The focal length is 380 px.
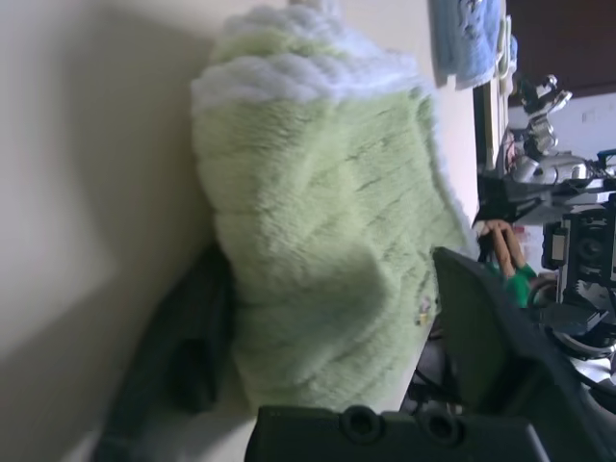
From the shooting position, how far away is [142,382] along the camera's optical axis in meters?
0.07

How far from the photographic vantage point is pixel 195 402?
92 mm

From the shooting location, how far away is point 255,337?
0.338ft

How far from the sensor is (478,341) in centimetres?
9.9

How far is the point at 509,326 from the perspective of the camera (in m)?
0.09

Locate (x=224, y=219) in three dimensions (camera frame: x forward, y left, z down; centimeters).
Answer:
(9.7, 2.1, -0.3)

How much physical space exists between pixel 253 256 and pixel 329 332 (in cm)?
3.3

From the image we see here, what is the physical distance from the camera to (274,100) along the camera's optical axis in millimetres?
90

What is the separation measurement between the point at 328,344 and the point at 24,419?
71 mm

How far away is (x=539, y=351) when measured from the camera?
0.08 meters

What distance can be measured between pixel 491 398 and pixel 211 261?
7.7 centimetres

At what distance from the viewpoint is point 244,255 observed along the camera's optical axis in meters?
0.10

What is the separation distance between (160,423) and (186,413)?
1.5 cm

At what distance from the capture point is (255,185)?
0.301 ft

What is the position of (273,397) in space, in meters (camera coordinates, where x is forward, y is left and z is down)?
(0.106, 0.010, 0.046)

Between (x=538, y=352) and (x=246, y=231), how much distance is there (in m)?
0.07

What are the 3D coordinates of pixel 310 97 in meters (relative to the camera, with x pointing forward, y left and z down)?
(0.092, -0.001, -0.033)

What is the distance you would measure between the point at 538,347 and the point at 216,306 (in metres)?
0.07
